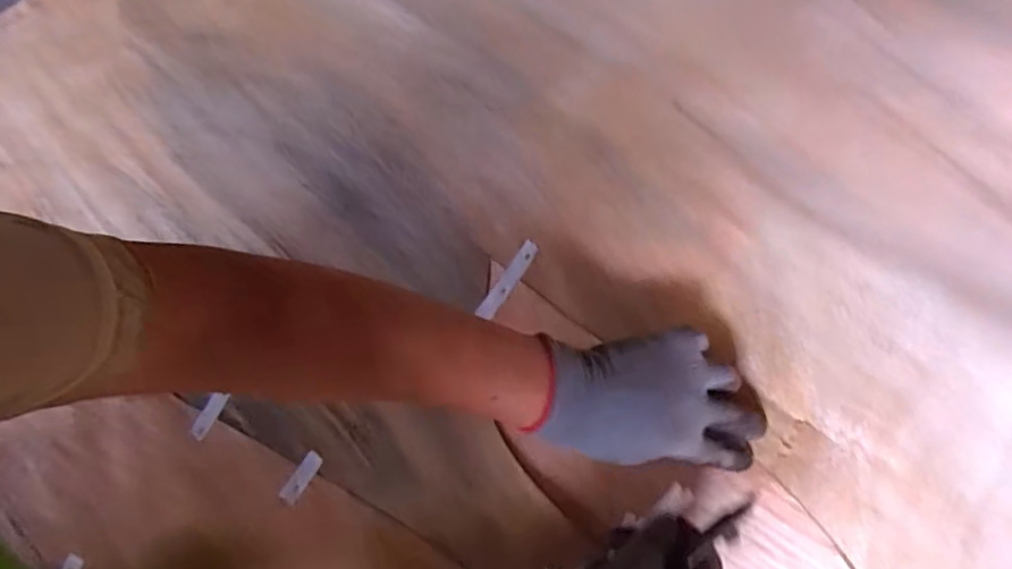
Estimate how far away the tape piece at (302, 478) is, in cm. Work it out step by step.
Endpoints: (319, 454), (283, 501)
Actual size ≈ 4.3 cm
Size in pixels = sqrt((319 - 283)^2 + (501 - 454)^2) = 59 px
Focal length ≈ 640 px
Distance from the camera = focal length * actual size / size in pixels = 640 * 4.3 / 59 = 46.6 cm
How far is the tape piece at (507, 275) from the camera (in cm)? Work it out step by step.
Endpoints: (535, 243), (480, 317)
Actual size ≈ 7.4 cm
Size in pixels = sqrt((535 - 480)^2 + (317 - 243)^2) = 92 px
Distance from the camera = focal length * actual size / size in pixels = 640 * 7.4 / 92 = 51.5 cm
